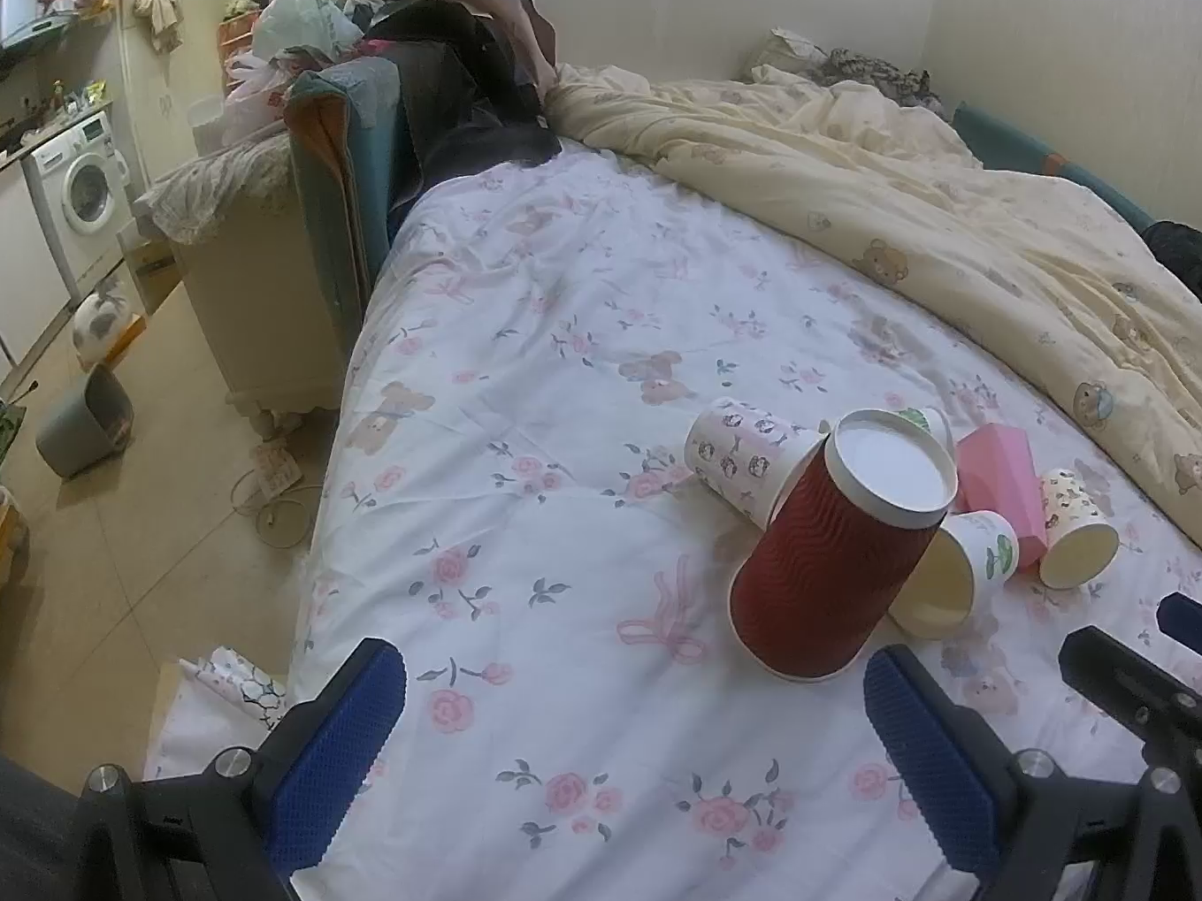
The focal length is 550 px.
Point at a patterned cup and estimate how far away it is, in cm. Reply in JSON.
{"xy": [750, 455], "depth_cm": 29.5}
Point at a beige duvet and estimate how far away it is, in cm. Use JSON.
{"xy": [1029, 263], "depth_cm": 56.5}
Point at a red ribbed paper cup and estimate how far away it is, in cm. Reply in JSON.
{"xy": [853, 527], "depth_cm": 19.8}
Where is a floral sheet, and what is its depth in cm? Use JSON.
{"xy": [597, 819], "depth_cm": 19.9}
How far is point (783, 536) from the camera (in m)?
0.235
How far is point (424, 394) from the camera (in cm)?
34.3
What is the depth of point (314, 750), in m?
0.069
